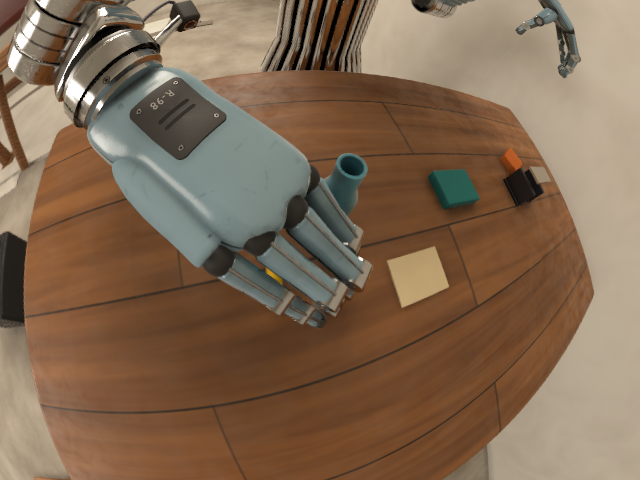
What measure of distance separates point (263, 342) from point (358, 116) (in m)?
0.335

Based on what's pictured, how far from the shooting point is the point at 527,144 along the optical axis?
0.496 meters

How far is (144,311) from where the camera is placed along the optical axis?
0.190 meters

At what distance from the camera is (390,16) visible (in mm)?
979

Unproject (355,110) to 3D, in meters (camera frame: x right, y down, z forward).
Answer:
(0.056, -0.205, 0.342)

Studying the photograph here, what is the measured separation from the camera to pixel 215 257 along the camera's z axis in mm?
101

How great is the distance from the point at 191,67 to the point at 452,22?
1827mm

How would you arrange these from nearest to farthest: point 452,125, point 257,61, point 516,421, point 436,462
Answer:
point 436,462 → point 452,125 → point 516,421 → point 257,61

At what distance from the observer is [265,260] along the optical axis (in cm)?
11.5

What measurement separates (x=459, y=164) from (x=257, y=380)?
0.428 metres

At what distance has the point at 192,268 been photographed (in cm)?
21.7

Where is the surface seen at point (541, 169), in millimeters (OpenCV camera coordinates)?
(438, -139, 320)

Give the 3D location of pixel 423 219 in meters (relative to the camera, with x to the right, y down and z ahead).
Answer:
(0.134, -0.027, 0.293)

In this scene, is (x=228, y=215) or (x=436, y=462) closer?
(x=228, y=215)

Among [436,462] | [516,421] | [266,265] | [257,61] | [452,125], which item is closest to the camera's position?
[266,265]

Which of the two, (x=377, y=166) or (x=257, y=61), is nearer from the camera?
(x=377, y=166)

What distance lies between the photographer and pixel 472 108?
0.460m

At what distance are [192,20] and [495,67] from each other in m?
1.058

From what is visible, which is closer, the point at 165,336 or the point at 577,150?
the point at 165,336

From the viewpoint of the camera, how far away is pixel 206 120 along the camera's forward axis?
0.312 feet

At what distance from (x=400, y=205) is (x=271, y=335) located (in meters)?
0.215

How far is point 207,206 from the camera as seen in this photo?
9.6 cm

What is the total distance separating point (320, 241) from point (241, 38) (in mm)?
2560
